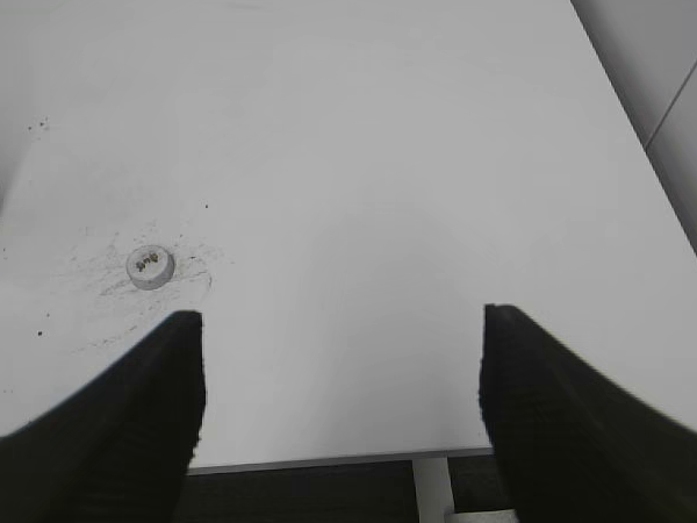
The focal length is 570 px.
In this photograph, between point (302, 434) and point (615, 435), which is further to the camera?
point (302, 434)

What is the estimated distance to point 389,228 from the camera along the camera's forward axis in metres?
0.406

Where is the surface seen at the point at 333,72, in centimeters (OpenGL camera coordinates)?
(-1.3, 16.6, -49.4)

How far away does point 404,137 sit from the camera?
45.2 centimetres

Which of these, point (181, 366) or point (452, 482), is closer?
point (181, 366)

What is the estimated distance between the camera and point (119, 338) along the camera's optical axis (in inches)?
14.28

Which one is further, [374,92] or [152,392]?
[374,92]

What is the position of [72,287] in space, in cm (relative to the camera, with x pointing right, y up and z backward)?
(-18.3, -1.7, -38.2)

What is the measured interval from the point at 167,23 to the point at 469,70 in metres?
0.286

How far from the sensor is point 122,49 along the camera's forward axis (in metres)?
0.514

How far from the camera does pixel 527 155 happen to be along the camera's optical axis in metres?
0.442

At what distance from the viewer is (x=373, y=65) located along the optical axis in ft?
1.640

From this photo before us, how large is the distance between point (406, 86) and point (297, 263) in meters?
0.197

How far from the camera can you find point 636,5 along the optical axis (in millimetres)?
497

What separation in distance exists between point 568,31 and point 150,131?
0.385m

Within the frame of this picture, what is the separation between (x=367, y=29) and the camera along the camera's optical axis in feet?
1.725

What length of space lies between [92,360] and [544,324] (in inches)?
11.09
